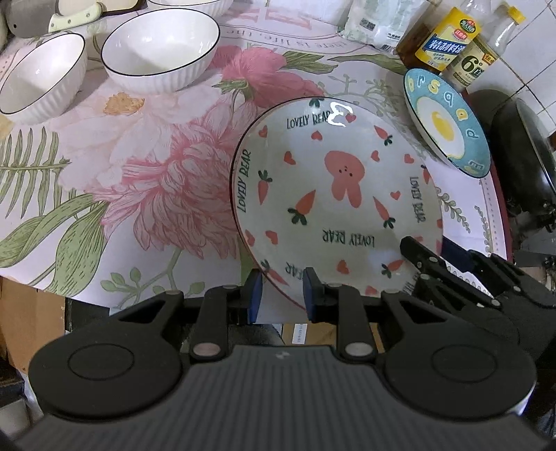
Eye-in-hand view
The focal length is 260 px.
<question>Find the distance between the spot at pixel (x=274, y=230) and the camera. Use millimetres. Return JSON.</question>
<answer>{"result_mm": 192}</answer>
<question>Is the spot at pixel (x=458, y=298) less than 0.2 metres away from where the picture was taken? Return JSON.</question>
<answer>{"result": true}</answer>
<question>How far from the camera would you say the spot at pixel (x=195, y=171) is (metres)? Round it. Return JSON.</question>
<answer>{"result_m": 0.22}</answer>
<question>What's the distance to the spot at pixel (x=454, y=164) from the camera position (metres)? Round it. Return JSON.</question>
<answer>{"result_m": 0.28}</answer>
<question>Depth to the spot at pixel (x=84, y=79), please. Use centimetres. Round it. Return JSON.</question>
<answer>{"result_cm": 21}</answer>
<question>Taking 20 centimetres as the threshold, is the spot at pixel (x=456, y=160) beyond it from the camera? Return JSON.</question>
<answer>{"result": true}</answer>
